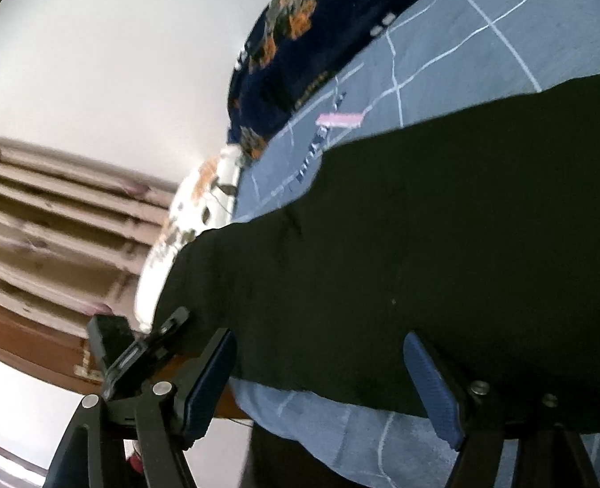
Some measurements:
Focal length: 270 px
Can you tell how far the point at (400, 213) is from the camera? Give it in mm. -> about 151 mm
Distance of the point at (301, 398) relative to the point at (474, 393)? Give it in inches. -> about 7.3 in
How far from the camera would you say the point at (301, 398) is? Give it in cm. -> about 21.0 cm
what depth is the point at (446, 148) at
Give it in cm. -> about 13.2 cm
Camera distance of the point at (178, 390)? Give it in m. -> about 0.067 m
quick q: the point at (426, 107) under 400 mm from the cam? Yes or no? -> yes
